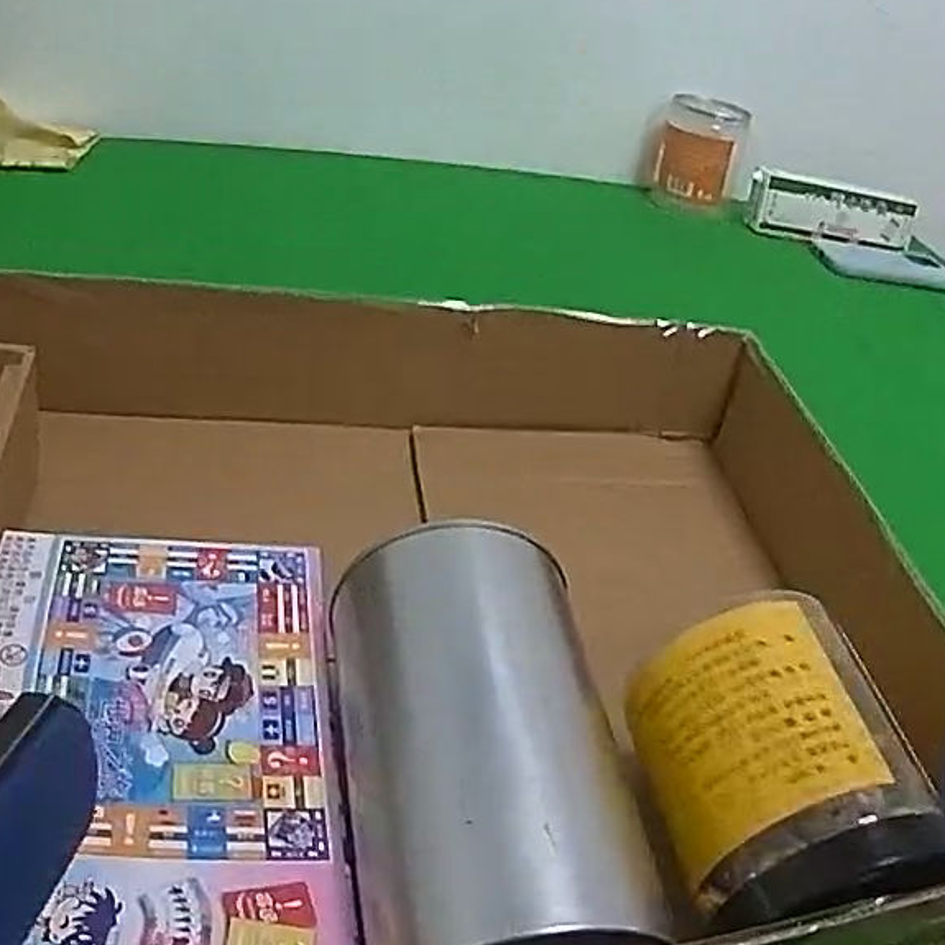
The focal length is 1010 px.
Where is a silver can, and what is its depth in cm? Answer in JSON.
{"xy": [485, 769], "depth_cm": 25.8}
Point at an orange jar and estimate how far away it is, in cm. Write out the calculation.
Position in the image: (699, 153)
Opposite edges: (681, 205), (711, 99)
Apparent size = sqrt((711 - 681)^2 + (205 - 99)^2) = 110 px
Actual size: about 11.0 cm
Distance from the camera = focal length * actual size / apparent size = 1010 * 11.0 / 110 = 101.0 cm
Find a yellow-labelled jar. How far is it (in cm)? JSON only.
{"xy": [773, 753], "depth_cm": 27.1}
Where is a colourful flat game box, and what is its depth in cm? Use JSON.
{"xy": [156, 712], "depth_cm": 30.0}
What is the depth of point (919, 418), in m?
0.679
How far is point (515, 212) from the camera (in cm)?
89.4
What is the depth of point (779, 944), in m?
0.232
